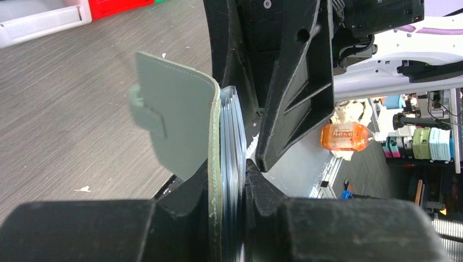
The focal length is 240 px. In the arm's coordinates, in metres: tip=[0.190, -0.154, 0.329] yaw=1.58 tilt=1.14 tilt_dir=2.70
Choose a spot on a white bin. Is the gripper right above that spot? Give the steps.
White bin: pixel (33, 18)
Spot straight below the gripper: (227, 160)
Error right in the image ≈ -0.090 m
Error up in the image ≈ 0.172 m
Image right, in the arm's axes = (cos(yaw), sin(yaw)) = (cos(1.58), sin(1.58)) = (-0.009, 1.000)
Image up, in the arm's axes = (-sin(yaw), cos(yaw)) = (-1.000, -0.009)
Move = error right × image right + error up × image up = -0.090 × (-0.009, 1.000) + 0.172 × (-1.000, -0.009) = (-0.171, -0.092) m
Goal = tip + move = (0.190, -0.154) + (-0.171, -0.092) = (0.019, -0.246) m
Length of the move = √((-0.171)² + (-0.092)²) = 0.194 m
Lined up (within 0.02 m)? 0.194 ≥ 0.02, so no
